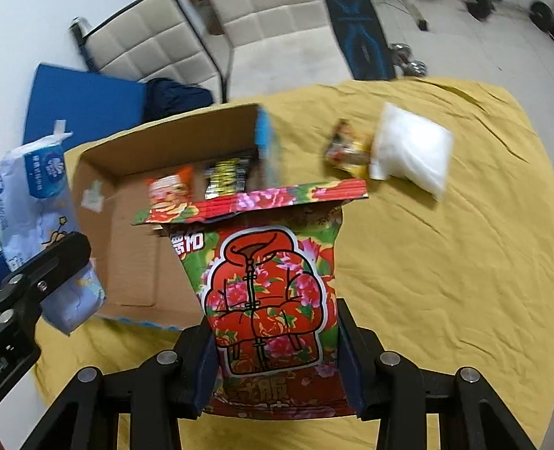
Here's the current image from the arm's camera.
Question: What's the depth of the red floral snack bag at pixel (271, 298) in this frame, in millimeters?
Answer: 98 millimeters.

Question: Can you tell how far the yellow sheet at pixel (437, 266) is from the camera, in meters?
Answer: 0.319 meters.

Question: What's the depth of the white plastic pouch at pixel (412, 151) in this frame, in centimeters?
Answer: 31.7 centimeters.

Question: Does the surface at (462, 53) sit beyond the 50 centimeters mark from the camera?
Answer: Yes.

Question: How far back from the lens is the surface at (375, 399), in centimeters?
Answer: 6.2 centimeters.

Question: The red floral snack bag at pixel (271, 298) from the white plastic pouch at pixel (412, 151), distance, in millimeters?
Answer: 305 millimeters.

